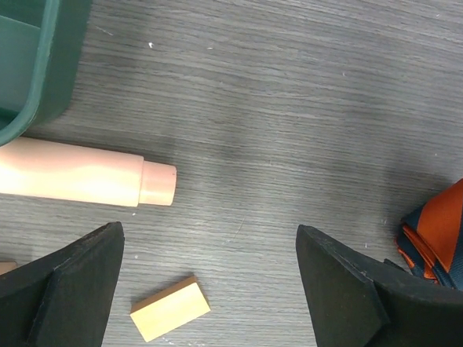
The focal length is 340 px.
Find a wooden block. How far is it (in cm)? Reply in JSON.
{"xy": [178, 304], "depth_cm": 23.1}
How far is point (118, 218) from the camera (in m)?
0.225
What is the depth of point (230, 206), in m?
0.236
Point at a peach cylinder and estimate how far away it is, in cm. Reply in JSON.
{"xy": [32, 168], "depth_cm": 18.1}
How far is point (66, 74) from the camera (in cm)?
16.9
